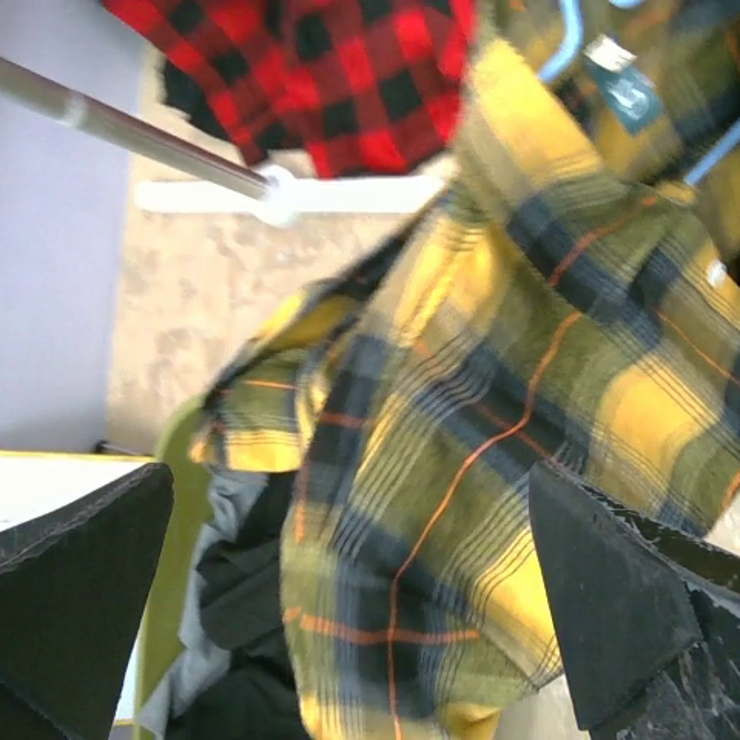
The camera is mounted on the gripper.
Operator: To pick up the blue tag, how wide is it across? Tell me briefly.
Robot: The real-world width of the blue tag is close to 1.7 cm.
Operator: please estimate depth for the blue tag
Tell me briefly.
Robot: From where the picture was taken, the blue tag is about 23.2 cm away.
Operator: Please compute the straight-line distance between the shirt at 557,315 and the blue tag at 626,88. Tell me briefly.
Robot: The straight-line distance between the shirt at 557,315 and the blue tag at 626,88 is 9.3 cm.
